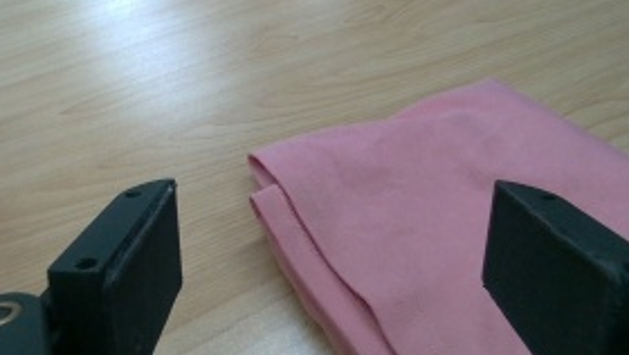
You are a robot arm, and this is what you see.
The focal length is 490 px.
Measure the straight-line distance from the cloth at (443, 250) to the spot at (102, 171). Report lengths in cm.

17.2 cm.

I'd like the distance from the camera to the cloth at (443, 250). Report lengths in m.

0.193 m.

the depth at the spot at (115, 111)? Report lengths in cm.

27.9 cm.

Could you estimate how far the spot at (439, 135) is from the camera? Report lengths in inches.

9.2 in.

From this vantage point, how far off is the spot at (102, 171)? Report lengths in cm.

24.7 cm.

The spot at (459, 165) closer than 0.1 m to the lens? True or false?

False.

